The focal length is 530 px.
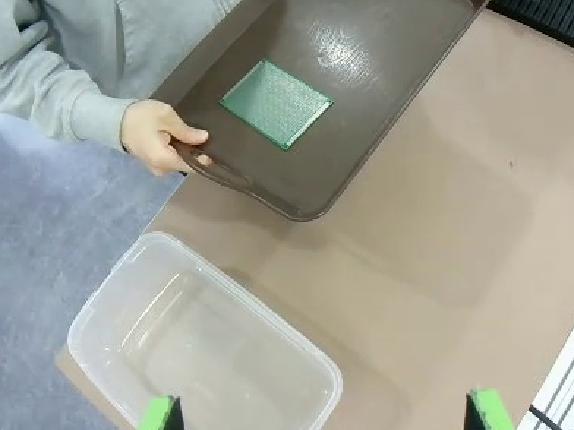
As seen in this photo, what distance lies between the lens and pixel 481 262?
0.673 metres

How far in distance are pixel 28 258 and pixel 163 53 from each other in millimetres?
1416

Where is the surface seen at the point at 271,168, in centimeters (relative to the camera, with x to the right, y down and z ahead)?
(-1.7, -5.1, 58.4)

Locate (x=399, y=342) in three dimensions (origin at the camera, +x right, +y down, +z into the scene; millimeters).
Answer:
(144, 165, 656)

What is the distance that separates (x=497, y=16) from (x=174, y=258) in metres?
0.659

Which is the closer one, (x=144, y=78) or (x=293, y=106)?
(x=293, y=106)

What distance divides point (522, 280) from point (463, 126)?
0.247 metres

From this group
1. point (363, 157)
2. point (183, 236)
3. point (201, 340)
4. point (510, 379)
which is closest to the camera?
point (363, 157)

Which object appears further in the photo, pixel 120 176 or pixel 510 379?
pixel 120 176

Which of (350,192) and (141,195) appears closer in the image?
(350,192)

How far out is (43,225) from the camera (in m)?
1.882

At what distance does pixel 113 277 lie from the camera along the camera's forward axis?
659 mm

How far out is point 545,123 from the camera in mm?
729

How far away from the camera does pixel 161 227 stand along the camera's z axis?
78.5 centimetres

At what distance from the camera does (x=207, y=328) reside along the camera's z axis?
0.714 m

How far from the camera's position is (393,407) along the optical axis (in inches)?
24.65

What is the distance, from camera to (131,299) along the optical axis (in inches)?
27.66

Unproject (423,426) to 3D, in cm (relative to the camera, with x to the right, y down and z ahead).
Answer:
(17.0, 26.5, 61.0)

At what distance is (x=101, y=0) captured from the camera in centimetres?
63.7

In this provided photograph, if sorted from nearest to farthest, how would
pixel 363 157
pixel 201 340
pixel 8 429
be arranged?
pixel 363 157 < pixel 201 340 < pixel 8 429

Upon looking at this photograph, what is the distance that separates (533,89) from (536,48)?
88 millimetres

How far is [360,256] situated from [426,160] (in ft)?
0.571

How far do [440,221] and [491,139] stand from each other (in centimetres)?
15.5
